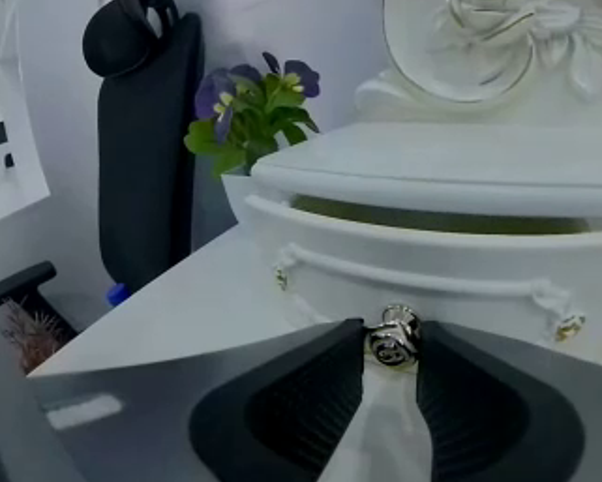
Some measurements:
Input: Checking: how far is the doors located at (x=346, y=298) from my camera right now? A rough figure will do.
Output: This photo doesn't show any doors.
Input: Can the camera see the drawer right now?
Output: Yes.
